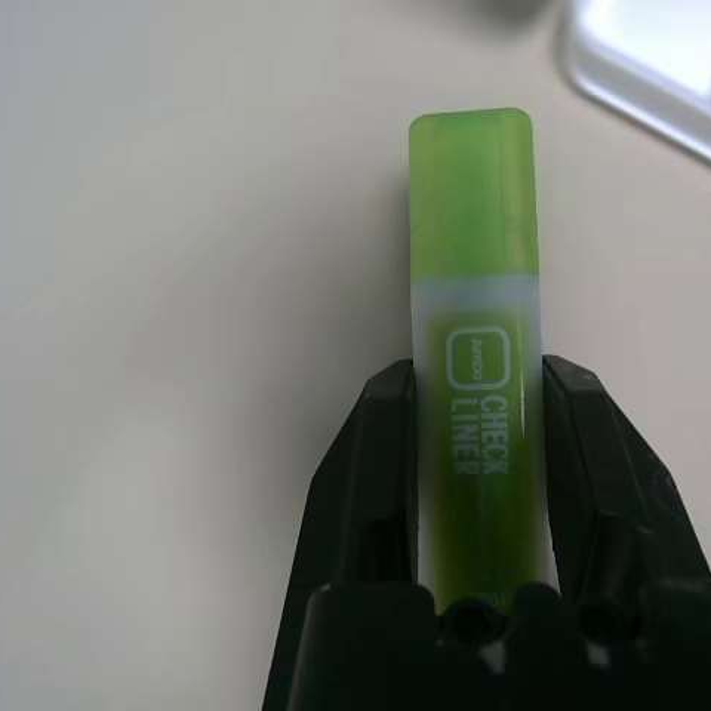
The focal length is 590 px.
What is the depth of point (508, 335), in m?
0.105
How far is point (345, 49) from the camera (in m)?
0.162
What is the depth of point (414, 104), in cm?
16.0
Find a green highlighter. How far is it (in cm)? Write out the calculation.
Position in the image: (474, 252)
Endpoints: (415, 362), (539, 358)
Size in pixels = √((539 - 415)² + (362 - 358)²) = 124 px
True size ≈ 2.3 cm
Distance = focal length · true size / size in pixels = 590 · 2.3 / 124 = 10.9 cm
